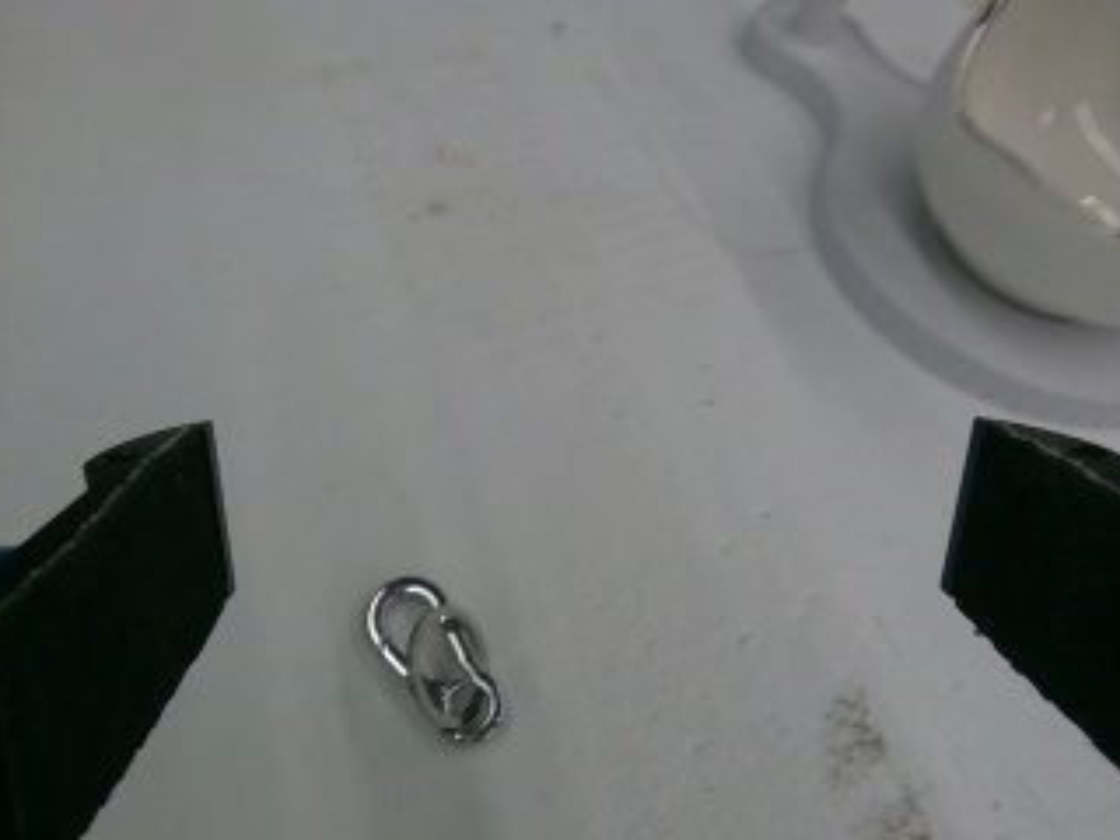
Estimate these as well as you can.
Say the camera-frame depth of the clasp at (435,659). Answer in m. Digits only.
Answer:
0.206
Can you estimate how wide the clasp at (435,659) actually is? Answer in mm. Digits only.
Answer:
22
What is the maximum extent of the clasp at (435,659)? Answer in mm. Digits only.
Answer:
49
